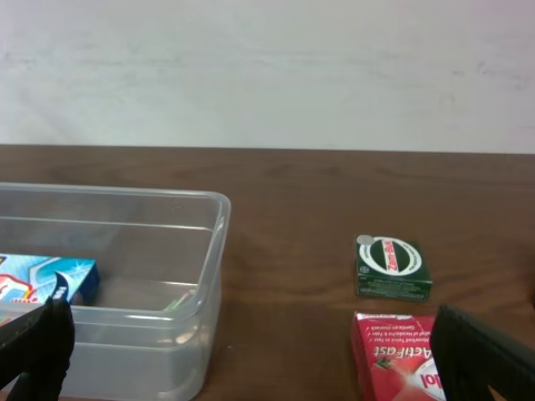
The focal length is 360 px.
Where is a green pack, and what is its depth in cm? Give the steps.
Pixel: (392, 272)
Edges: (356, 264), (427, 271)
Apparent span = √((427 - 356)² + (271 - 264)²) = 71 px
Physical span ≈ 6.1 cm
Distance = focal length · physical span / apparent span = 360 · 6.1 / 71 = 30.9 cm
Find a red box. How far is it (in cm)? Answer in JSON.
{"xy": [397, 373], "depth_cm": 22.4}
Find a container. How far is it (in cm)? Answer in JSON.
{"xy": [149, 232], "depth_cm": 31.2}
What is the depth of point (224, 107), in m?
0.57
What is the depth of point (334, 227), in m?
0.42
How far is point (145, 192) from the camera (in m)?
0.30
